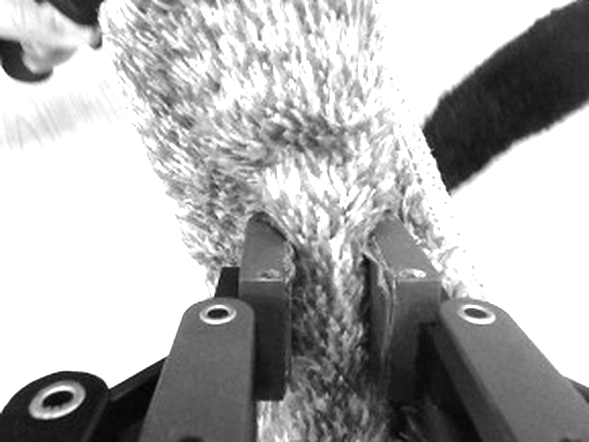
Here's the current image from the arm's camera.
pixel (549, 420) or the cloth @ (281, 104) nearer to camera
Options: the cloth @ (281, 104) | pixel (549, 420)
pixel (549, 420)
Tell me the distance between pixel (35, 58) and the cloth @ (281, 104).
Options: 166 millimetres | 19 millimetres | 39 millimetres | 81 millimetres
166 millimetres
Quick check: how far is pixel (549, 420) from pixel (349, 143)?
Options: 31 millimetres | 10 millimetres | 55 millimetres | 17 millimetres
55 millimetres
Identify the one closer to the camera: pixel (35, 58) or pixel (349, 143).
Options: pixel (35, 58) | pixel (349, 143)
pixel (349, 143)
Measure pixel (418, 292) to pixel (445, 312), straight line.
5 millimetres
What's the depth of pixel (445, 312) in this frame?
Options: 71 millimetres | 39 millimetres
71 millimetres
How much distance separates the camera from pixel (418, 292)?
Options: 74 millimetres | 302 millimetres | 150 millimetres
74 millimetres
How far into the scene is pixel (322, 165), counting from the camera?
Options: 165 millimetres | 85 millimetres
85 millimetres
